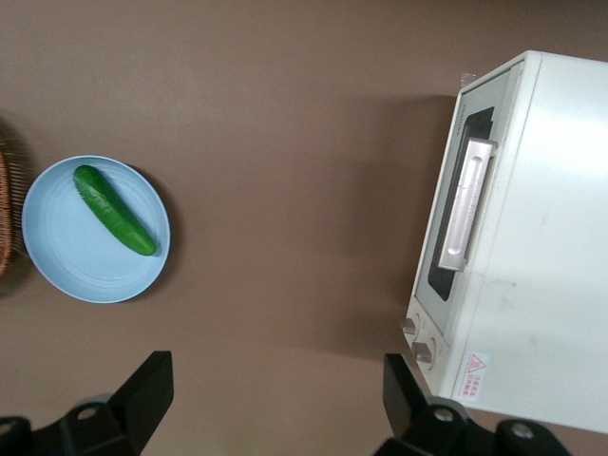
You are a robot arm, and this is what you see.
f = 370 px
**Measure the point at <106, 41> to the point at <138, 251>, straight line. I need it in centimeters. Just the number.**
30.9

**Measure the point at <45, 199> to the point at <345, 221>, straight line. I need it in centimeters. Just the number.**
45.8

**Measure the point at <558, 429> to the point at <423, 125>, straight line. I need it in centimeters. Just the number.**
55.8

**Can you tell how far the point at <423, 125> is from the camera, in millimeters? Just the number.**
537

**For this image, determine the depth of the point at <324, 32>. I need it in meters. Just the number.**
0.518

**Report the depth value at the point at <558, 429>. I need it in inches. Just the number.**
24.1

